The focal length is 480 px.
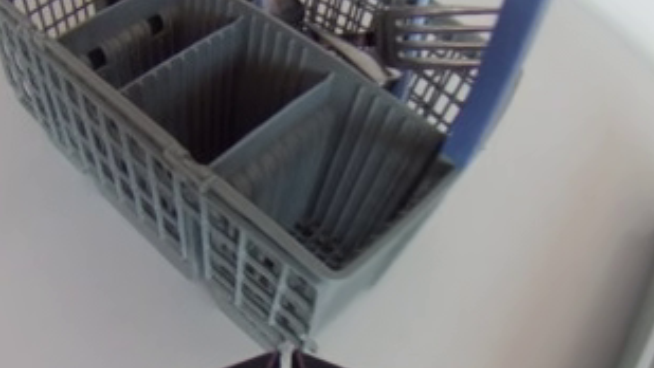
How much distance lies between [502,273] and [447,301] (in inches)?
1.85

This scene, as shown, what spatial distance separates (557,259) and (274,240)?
9.63 inches

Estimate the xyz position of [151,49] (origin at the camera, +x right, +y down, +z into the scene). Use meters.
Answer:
(-0.087, -0.070, 0.226)

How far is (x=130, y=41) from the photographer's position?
0.214m

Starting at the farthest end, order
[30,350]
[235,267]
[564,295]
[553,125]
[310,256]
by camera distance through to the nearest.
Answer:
1. [553,125]
2. [564,295]
3. [30,350]
4. [235,267]
5. [310,256]

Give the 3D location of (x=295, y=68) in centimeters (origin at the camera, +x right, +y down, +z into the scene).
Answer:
(-1.3, -4.9, 19.8)

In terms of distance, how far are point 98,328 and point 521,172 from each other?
302 millimetres

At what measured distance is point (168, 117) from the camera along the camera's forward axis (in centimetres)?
19.8

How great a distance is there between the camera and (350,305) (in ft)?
0.833

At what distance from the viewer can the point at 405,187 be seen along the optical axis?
19.1 centimetres

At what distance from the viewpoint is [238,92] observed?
224mm

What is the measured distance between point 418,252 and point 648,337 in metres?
0.154

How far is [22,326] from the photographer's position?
20.7 centimetres

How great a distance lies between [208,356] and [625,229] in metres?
0.327

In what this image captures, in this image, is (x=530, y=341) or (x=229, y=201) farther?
(x=530, y=341)

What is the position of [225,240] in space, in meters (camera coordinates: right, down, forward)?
(-0.033, 0.018, 0.154)

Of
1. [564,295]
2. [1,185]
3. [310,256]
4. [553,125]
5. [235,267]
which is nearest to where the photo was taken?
[310,256]

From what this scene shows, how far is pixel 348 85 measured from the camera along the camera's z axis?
0.186 m

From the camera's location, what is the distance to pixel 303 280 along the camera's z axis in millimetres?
139

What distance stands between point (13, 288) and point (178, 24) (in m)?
0.167

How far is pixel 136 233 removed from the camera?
0.252m

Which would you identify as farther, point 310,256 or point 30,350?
point 30,350
